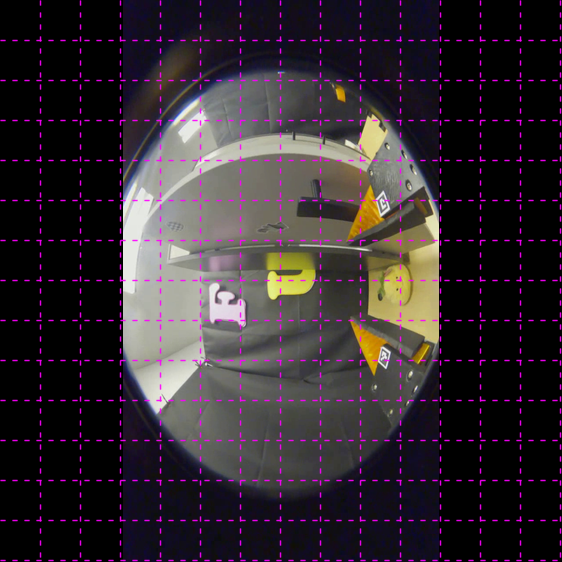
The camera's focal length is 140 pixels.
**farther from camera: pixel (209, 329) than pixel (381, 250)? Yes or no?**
Yes.

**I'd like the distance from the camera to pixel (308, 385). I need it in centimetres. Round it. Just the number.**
63

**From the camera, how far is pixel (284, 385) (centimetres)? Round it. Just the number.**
66

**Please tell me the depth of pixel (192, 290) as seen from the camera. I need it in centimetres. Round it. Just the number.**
192

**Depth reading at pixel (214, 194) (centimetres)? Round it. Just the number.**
14

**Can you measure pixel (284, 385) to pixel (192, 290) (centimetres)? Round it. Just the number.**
221

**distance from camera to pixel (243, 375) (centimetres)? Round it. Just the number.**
76

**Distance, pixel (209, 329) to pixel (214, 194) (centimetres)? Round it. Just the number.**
104

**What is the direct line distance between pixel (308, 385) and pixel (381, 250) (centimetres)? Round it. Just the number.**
78

